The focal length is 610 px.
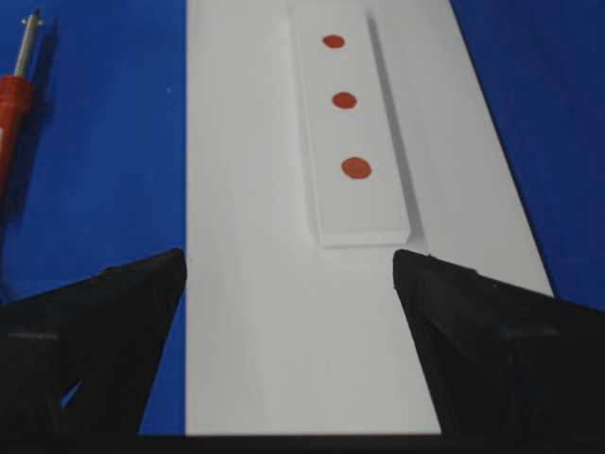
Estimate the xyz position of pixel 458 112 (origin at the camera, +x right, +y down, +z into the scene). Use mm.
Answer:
(119, -92, 456)

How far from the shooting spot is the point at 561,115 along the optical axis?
463 mm

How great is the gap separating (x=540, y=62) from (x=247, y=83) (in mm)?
237

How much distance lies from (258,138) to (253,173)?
0.032 metres

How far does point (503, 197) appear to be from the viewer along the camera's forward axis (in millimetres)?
413

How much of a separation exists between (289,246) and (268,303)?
0.041 m

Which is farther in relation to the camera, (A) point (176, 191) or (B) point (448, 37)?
(B) point (448, 37)

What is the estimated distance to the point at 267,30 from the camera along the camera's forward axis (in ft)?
1.628

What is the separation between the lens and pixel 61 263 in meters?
0.373

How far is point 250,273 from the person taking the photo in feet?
1.227

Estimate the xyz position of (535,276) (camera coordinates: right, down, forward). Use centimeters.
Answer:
(14.7, 2.5, 38.0)

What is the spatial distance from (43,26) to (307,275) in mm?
305

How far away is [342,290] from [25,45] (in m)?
0.303

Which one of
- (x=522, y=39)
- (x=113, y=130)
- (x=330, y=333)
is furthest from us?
(x=522, y=39)

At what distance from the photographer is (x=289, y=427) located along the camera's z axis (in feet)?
1.060

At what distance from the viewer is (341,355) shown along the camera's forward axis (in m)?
0.347

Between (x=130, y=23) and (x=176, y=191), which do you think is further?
(x=130, y=23)

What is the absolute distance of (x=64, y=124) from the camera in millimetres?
433

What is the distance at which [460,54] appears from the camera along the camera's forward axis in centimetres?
49.2

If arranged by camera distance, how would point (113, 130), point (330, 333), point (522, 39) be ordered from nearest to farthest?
point (330, 333) < point (113, 130) < point (522, 39)

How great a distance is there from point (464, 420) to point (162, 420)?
0.237 m

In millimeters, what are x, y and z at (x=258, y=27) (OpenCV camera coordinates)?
(-32, -168, 498)

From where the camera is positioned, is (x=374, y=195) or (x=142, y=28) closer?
(x=374, y=195)
